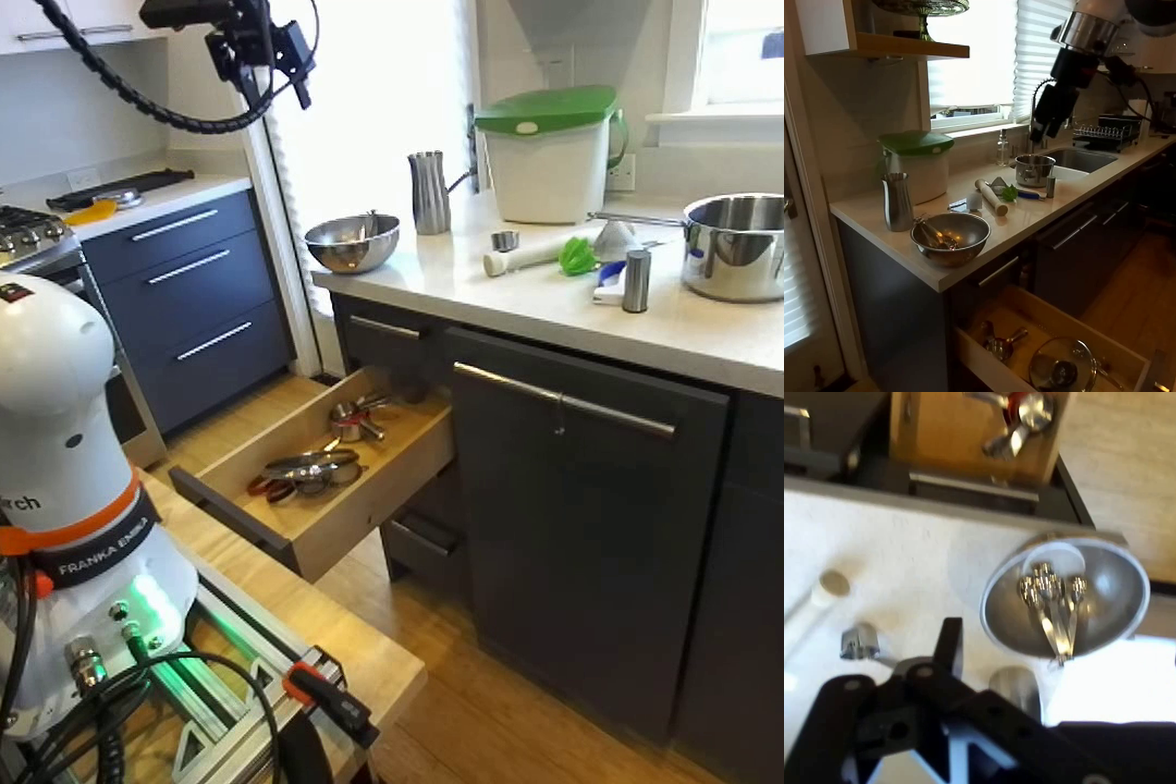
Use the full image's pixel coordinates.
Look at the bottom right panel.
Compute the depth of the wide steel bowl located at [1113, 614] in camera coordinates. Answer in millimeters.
506 millimeters
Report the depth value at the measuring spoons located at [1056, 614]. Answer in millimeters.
505 millimeters
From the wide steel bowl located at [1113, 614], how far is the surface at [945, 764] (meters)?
0.442 meters
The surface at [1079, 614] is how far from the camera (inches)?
20.8 inches
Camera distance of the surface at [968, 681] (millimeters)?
656 millimeters
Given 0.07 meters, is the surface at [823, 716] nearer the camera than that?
No
